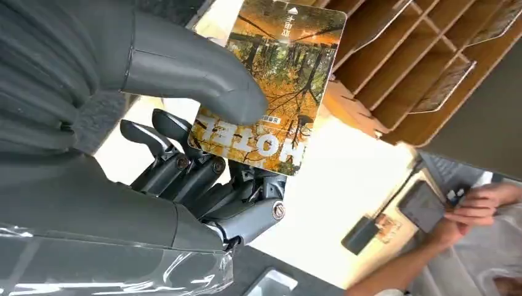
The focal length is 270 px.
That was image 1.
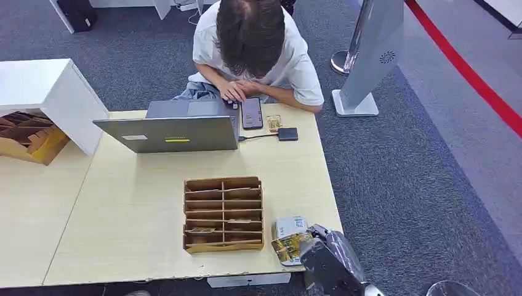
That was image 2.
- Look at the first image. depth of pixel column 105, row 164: 281 mm
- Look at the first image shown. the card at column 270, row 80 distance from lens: 123 mm
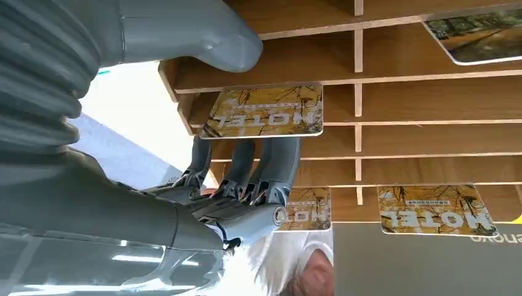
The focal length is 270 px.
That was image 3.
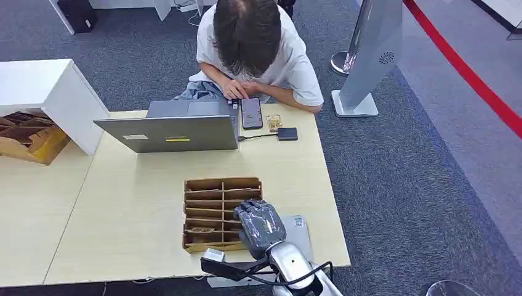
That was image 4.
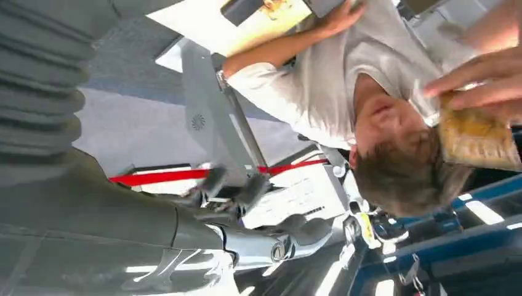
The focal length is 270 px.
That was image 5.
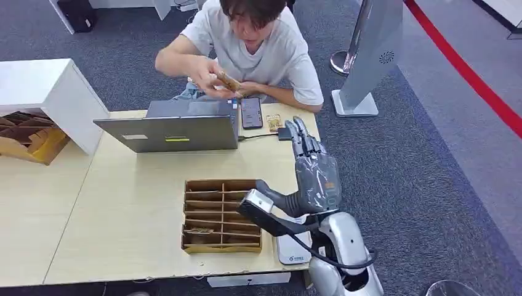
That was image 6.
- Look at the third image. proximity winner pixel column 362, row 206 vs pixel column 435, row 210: Pixel column 435, row 210
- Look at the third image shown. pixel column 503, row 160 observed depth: 163 mm
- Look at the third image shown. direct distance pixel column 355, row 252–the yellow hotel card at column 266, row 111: 259 mm
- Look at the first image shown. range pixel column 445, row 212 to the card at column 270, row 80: 635 mm
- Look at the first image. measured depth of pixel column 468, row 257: 628 mm
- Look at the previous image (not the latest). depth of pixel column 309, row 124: 666 mm
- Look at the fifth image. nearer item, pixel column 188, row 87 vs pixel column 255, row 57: Pixel column 255, row 57
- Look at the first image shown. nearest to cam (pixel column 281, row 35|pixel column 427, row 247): Pixel column 281, row 35
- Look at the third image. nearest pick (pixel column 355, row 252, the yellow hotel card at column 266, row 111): The yellow hotel card at column 266, row 111
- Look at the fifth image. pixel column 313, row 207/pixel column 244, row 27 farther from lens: Pixel column 313, row 207
